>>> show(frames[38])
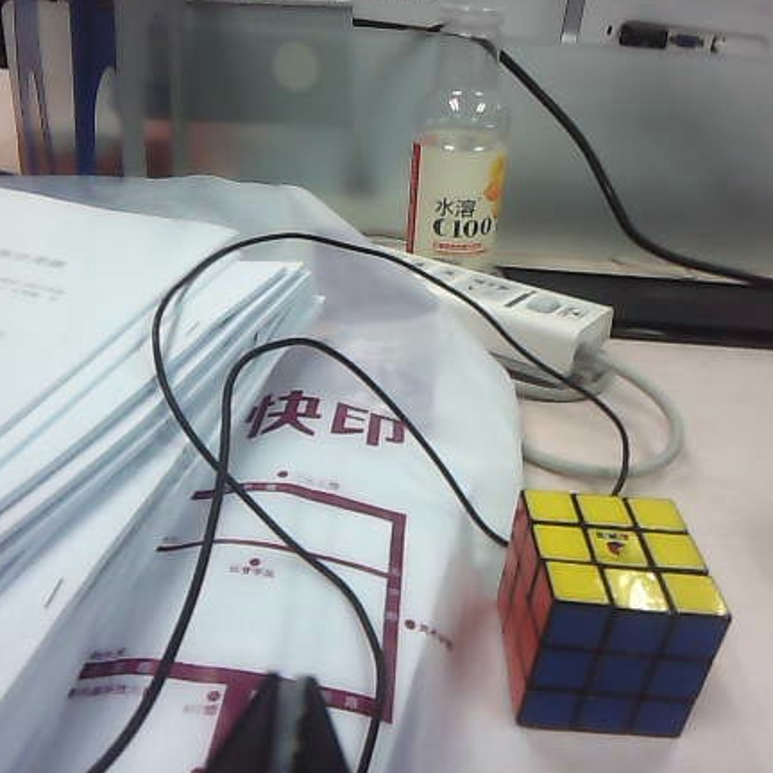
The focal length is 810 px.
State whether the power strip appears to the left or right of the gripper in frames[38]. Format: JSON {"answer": "right"}
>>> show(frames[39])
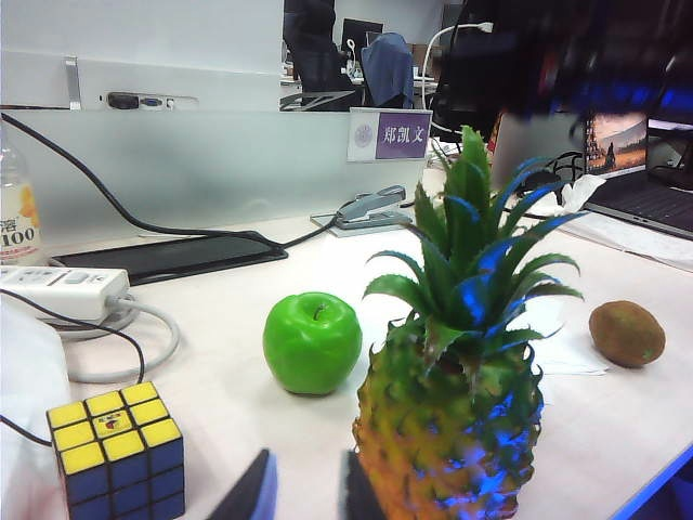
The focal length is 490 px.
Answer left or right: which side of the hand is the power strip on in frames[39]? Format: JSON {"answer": "left"}
